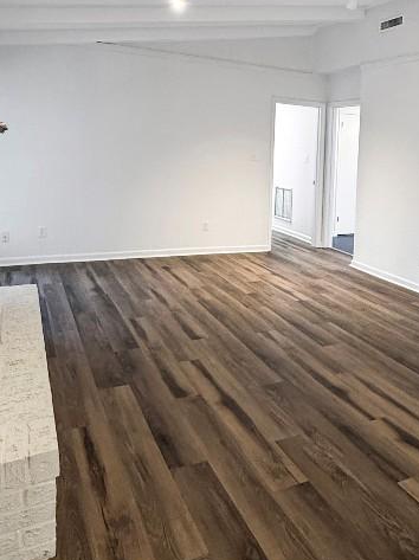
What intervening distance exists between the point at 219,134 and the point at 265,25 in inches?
56.9

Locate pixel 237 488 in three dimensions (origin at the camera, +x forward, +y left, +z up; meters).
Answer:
(2.44, -0.12, -0.88)

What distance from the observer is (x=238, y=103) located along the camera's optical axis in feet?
24.9

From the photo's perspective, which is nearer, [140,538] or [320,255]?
[140,538]

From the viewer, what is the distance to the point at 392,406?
10.5ft

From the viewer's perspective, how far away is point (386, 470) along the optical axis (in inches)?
100

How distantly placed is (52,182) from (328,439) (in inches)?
205

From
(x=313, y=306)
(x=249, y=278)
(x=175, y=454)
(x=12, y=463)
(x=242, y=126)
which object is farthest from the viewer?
(x=242, y=126)

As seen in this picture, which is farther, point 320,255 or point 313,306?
point 320,255

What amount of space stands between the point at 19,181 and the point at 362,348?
4591 mm

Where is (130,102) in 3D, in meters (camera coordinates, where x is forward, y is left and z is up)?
(7.13, 0.95, 2.18)

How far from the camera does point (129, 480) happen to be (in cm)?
252

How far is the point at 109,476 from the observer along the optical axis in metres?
2.55

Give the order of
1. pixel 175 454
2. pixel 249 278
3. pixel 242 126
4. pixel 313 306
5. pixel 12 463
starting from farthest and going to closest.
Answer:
pixel 242 126
pixel 249 278
pixel 313 306
pixel 175 454
pixel 12 463

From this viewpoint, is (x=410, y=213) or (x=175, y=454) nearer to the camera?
(x=175, y=454)

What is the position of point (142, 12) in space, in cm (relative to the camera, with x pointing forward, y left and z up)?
(549, 62, 253)

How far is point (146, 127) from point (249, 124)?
1.39m

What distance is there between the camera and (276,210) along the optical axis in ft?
33.1

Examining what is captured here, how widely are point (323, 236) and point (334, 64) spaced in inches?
94.2

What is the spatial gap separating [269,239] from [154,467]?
572cm

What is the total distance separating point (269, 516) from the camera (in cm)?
224

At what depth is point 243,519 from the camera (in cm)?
223

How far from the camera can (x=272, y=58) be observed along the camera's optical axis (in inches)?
300
